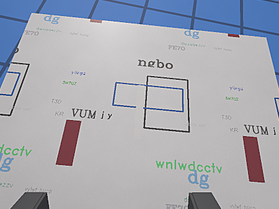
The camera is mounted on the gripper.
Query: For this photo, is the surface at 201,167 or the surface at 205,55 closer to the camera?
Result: the surface at 201,167
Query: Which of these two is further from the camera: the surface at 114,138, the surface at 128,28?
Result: the surface at 128,28
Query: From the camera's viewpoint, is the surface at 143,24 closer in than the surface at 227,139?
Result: nope
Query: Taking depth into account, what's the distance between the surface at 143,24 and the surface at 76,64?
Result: 7.1 cm
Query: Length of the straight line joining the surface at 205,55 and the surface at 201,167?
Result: 9.3 cm
